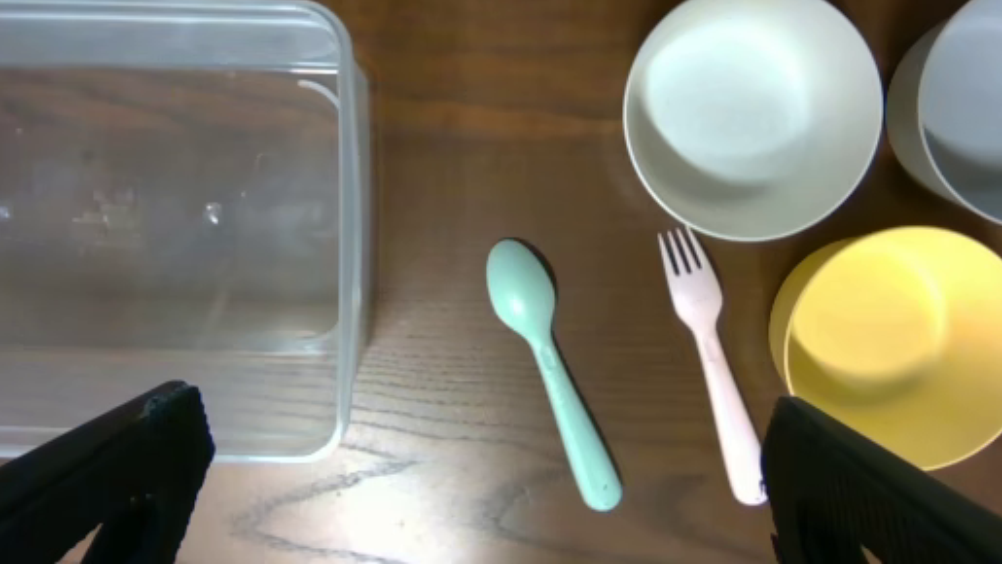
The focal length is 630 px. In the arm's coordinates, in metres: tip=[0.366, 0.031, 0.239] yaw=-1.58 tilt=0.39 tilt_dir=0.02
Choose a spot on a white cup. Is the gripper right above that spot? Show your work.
White cup: pixel (995, 109)
Spot straight below the gripper: (484, 260)
Gap right in the image ≈ 0.269 m
Gap up in the image ≈ 0.081 m
Image right, in the arm's axes = (cos(yaw), sin(yaw)) = (cos(-1.58), sin(-1.58)) = (-0.009, -1.000)
Image up, in the arm's axes = (-sin(yaw), cos(yaw)) = (1.000, -0.009)
Move = gap right * image right + gap up * image up = 0.269 * (-0.009, -1.000) + 0.081 * (1.000, -0.009) = (0.079, -0.270) m
Target = tip + move = (0.366, 0.031) + (0.079, -0.270) = (0.445, -0.239) m
Distance to move = sqrt(0.079^2 + (-0.270)^2) = 0.281 m
Lined up (within 0.02 m)? 0.281 >= 0.02, so no
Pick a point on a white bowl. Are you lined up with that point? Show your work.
White bowl: pixel (751, 88)
Spot straight below the gripper: (484, 260)
Gap right in the image ≈ 0.141 m
Gap up in the image ≈ 0.093 m
Image right, in the arm's axes = (cos(yaw), sin(yaw)) = (cos(-1.58), sin(-1.58)) = (-0.009, -1.000)
Image up, in the arm's axes = (-sin(yaw), cos(yaw)) = (1.000, -0.009)
Move = gap right * image right + gap up * image up = 0.141 * (-0.009, -1.000) + 0.093 * (1.000, -0.009) = (0.092, -0.142) m
Target = tip + move = (0.366, 0.031) + (0.092, -0.142) = (0.458, -0.111) m
Distance to move = sqrt(0.092^2 + (-0.142)^2) = 0.169 m
Lined up (within 0.02 m)? 0.169 >= 0.02, so no
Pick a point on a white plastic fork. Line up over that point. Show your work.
White plastic fork: pixel (687, 265)
Spot straight below the gripper: (484, 260)
Gap right in the image ≈ 0.109 m
Gap up in the image ≈ -0.001 m
Image right, in the arm's axes = (cos(yaw), sin(yaw)) = (cos(-1.58), sin(-1.58)) = (-0.009, -1.000)
Image up, in the arm's axes = (-sin(yaw), cos(yaw)) = (1.000, -0.009)
Move = gap right * image right + gap up * image up = 0.109 * (-0.009, -1.000) + (-0.001) * (1.000, -0.009) = (-0.002, -0.109) m
Target = tip + move = (0.366, 0.031) + (-0.002, -0.109) = (0.364, -0.078) m
Distance to move = sqrt((-0.002)^2 + (-0.109)^2) = 0.109 m
Lined up before moving (within 0.02 m)? 0.109 >= 0.02, so no
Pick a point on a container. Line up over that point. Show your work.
Container: pixel (117, 158)
Spot straight below the gripper: (484, 260)
Gap right in the image ≈ -0.202 m
Gap up in the image ≈ 0.055 m
Image right, in the arm's axes = (cos(yaw), sin(yaw)) = (cos(-1.58), sin(-1.58)) = (-0.009, -1.000)
Image up, in the arm's axes = (-sin(yaw), cos(yaw)) = (1.000, -0.009)
Move = gap right * image right + gap up * image up = -0.202 * (-0.009, -1.000) + 0.055 * (1.000, -0.009) = (0.057, 0.202) m
Target = tip + move = (0.366, 0.031) + (0.057, 0.202) = (0.423, 0.233) m
Distance to move = sqrt(0.057^2 + 0.202^2) = 0.210 m
Lined up before moving (within 0.02 m)? 0.210 >= 0.02, so no
